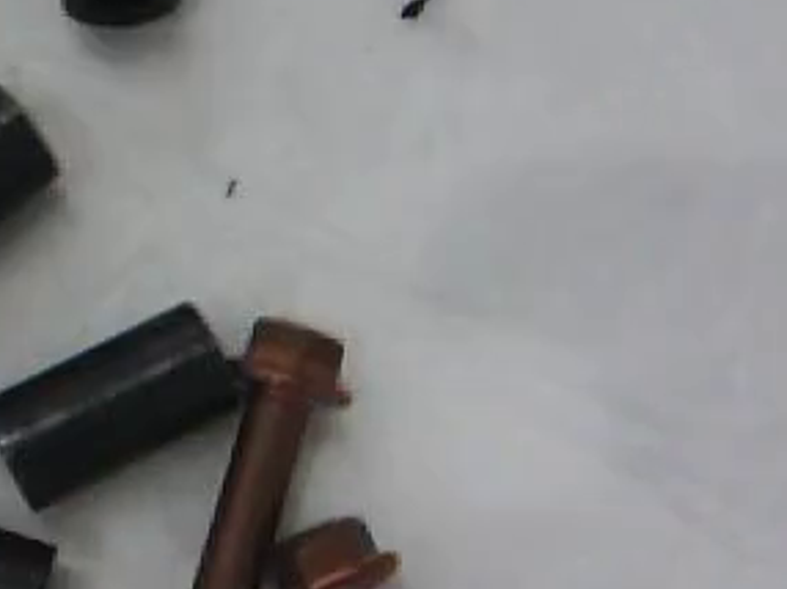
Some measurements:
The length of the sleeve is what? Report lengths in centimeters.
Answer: The true length of the sleeve, not its pixel size, is 3 cm.
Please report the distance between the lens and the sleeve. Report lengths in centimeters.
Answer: Looking through the camera, the sleeve is about 19 cm away.
